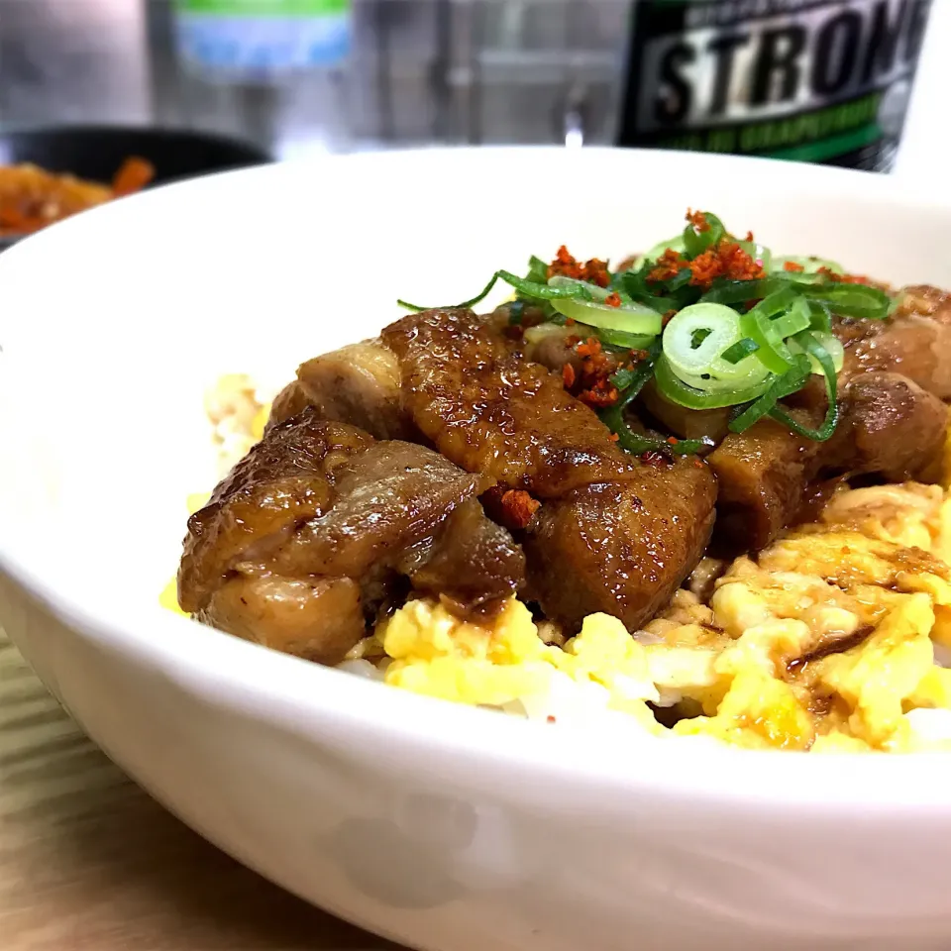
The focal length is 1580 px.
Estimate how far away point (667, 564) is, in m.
0.213
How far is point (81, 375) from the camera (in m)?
0.248
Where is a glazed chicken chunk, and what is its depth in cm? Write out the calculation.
Pixel: (339, 538)
Edge pixels: (184, 556), (499, 526)
Span in the image = sqrt((499 - 184)^2 + (556 - 526)^2) = 316 px
Real span ≈ 4.1 cm
Distance = focal length * real span / span in the image = 1580 * 4.1 / 316 = 20.5 cm
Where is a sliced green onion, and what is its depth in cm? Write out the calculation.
Pixel: (701, 395)
Edge pixels: (657, 383), (761, 395)
Span in the image = sqrt((761 - 657)^2 + (395 - 383)^2) = 105 px
Real span ≈ 1.5 cm
Distance = focal length * real span / span in the image = 1580 * 1.5 / 105 = 22.6 cm
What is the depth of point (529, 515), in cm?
21.6
